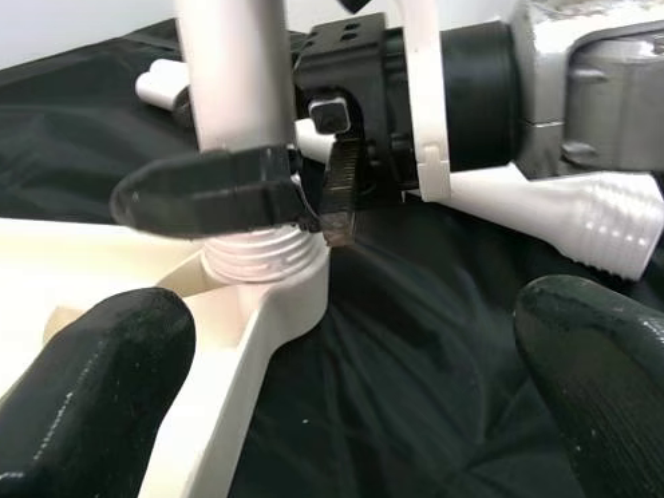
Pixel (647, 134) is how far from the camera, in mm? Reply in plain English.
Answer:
The estimated depth of pixel (647, 134) from the camera is 154 millimetres.
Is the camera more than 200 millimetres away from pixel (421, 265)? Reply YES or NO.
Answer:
YES
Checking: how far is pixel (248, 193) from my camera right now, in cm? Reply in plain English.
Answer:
Pixel (248, 193) appears at a camera distance of 16.0 centimetres.
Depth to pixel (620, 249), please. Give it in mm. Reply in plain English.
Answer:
The distance from the camera to pixel (620, 249) is 261 millimetres.
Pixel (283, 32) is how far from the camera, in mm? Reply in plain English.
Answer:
Pixel (283, 32) lies at roughly 182 millimetres from the camera.
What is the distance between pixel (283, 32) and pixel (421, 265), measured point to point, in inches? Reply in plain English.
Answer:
The straight-line distance between pixel (283, 32) and pixel (421, 265) is 5.6 inches.
